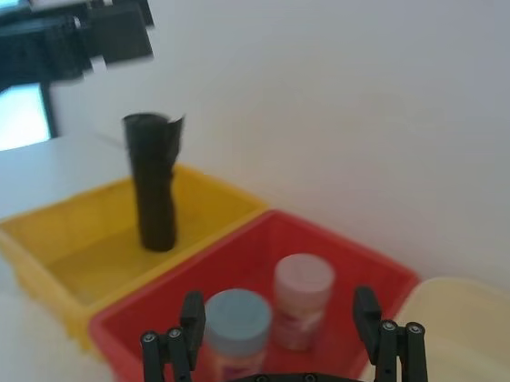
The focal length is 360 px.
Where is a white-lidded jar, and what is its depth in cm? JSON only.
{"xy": [296, 286], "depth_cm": 31.6}
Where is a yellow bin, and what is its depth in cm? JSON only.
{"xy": [75, 252], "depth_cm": 46.4}
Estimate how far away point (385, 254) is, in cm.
42.3
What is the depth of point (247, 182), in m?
0.509
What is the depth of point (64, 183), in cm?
60.2
